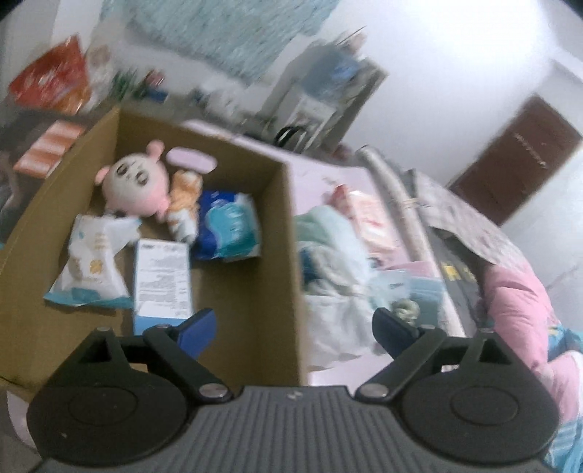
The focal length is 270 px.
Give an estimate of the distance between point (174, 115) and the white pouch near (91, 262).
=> 143.0 centimeters
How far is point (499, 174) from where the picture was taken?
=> 218.5 centimeters
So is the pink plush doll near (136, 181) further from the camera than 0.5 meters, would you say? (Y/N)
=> N
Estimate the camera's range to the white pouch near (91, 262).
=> 23.2 centimeters
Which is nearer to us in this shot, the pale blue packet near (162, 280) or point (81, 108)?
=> The pale blue packet near (162, 280)
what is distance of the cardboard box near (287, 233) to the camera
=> 32.5 centimeters
